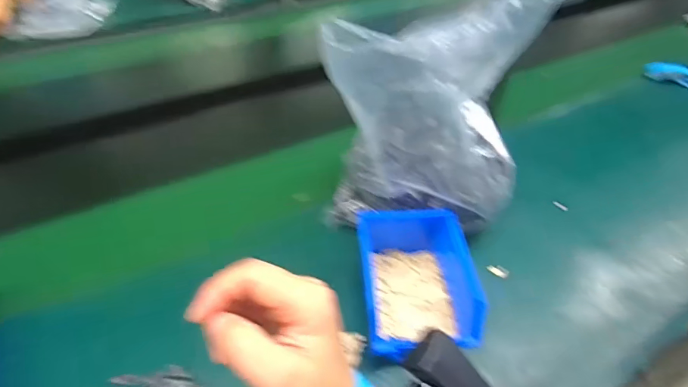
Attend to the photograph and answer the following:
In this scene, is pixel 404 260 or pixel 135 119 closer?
pixel 404 260

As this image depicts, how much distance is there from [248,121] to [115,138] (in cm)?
26.7

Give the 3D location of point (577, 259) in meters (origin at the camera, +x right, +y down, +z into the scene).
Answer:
(0.308, 0.087, 0.568)

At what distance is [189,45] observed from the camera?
114.6cm

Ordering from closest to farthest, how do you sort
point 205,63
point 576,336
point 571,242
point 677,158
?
point 576,336 → point 571,242 → point 677,158 → point 205,63

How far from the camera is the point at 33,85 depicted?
1.003 m

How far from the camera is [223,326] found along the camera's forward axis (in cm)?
22.0

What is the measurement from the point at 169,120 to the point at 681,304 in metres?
0.904

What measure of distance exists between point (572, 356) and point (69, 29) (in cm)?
105.7

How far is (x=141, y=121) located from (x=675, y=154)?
3.537 feet

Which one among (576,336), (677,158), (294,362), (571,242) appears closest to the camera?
(294,362)

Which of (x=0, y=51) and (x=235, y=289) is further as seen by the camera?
(x=0, y=51)

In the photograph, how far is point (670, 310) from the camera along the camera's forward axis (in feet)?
1.608

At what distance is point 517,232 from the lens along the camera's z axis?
575 millimetres

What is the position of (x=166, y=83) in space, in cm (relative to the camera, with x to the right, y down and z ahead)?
(-48.3, -30.0, 118.5)

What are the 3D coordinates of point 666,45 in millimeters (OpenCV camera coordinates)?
(870, -400, 1157)

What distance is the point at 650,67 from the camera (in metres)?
0.851

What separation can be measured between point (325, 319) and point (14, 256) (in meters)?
0.531

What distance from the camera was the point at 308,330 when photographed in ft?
0.726

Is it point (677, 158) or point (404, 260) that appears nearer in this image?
point (404, 260)

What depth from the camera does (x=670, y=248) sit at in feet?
1.855

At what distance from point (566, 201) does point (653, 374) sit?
0.814m

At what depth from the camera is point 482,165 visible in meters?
0.473
